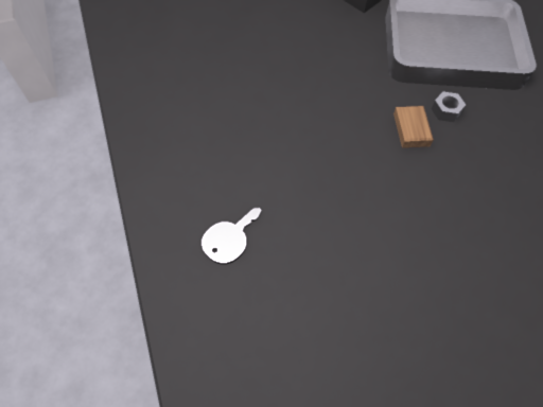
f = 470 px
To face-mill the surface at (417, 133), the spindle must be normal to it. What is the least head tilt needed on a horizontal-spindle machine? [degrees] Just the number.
89
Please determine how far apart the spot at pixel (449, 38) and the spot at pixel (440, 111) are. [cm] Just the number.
9
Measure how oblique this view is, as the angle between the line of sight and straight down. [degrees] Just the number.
30
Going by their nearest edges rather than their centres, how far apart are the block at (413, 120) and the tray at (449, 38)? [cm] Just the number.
3
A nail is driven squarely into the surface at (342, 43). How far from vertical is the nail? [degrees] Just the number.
0
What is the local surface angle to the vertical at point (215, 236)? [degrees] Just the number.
90
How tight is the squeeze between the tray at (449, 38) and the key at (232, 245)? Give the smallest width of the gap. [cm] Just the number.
16
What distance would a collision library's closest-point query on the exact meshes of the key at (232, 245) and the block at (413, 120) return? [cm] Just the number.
11
